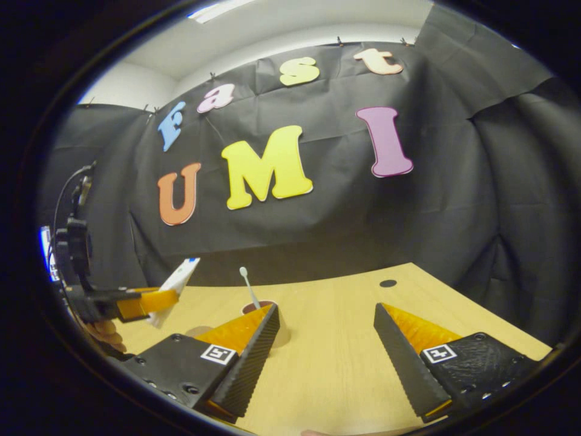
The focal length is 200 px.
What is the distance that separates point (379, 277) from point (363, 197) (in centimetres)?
31.2

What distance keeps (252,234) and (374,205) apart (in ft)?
1.516

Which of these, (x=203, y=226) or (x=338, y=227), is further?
(x=203, y=226)

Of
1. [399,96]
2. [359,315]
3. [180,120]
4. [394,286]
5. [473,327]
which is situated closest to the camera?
[473,327]

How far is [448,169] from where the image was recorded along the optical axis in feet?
1.656

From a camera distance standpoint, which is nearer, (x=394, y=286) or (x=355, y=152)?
(x=394, y=286)

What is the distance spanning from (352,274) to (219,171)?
727 mm

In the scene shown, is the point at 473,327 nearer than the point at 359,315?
Yes

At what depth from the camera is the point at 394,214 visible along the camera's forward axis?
596mm

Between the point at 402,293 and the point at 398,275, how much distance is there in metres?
0.139

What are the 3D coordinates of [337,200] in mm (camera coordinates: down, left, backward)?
(-69, -157, -641)

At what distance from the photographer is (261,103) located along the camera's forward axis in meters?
0.767

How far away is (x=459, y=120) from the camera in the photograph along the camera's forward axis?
455 millimetres

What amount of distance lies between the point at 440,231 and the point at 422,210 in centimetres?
11.4

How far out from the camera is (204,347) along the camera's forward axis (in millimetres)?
70

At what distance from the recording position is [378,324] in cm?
12.0

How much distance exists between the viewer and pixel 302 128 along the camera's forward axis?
696 mm

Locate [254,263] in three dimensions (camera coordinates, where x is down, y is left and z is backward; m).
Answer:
(0.197, 0.146, -0.739)

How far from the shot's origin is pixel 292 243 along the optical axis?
2.287ft

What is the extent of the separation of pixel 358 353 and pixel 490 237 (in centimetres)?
69.7

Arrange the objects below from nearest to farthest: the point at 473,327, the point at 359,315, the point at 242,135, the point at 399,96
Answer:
the point at 473,327 → the point at 359,315 → the point at 399,96 → the point at 242,135

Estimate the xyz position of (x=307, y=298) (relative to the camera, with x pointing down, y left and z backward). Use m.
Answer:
(0.279, -0.042, -0.547)

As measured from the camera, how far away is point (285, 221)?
698 millimetres
